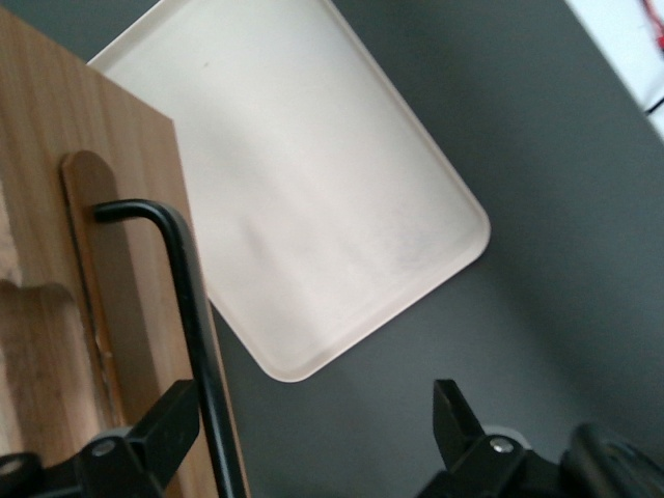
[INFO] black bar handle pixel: x=193, y=342
